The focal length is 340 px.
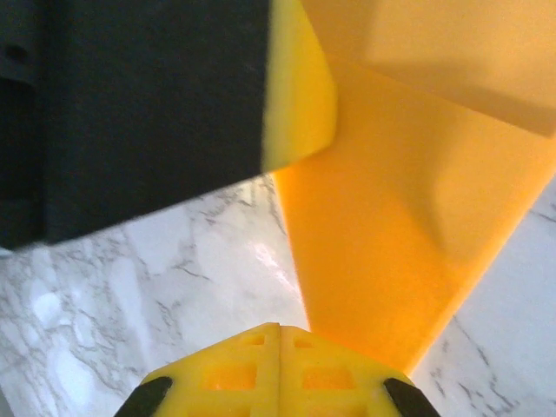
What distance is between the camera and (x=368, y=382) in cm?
6.2

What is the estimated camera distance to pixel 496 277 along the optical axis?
0.077 metres

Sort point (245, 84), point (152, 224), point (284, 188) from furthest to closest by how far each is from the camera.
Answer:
point (152, 224), point (284, 188), point (245, 84)

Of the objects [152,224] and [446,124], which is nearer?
[446,124]

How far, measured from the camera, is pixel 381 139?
87 mm

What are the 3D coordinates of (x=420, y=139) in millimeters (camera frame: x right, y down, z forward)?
(34, -17, 82)

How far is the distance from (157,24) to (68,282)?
0.519 feet

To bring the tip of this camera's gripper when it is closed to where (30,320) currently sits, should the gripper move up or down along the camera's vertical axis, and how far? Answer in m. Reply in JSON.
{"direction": "down", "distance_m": 0.025}

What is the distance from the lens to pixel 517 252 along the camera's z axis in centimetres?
7.5

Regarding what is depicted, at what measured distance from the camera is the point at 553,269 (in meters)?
0.072

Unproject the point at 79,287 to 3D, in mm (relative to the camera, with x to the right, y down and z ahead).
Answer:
(-95, 36, 163)

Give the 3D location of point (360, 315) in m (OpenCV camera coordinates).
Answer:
(0.022, 0.028, 0.092)

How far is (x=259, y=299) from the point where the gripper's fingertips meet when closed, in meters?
0.020

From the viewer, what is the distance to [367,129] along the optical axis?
89 millimetres

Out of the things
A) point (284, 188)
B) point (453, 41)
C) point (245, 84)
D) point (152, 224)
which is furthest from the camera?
point (152, 224)

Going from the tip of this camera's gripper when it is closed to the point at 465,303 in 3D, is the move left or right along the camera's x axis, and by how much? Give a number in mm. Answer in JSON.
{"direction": "right", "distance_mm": 44}

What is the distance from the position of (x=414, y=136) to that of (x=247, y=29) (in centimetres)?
4.8

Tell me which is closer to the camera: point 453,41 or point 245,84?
point 245,84

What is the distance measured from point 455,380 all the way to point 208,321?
79 mm

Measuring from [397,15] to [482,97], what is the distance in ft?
0.098

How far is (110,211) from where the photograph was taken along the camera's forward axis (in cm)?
5.2

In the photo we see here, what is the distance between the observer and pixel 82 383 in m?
0.166

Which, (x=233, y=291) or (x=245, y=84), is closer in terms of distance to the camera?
(x=245, y=84)

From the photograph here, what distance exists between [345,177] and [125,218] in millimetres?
59

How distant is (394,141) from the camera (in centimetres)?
8.5

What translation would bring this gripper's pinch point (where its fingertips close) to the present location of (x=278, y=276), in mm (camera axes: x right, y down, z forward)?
(0, -16, 13)

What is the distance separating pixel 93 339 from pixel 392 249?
145 millimetres
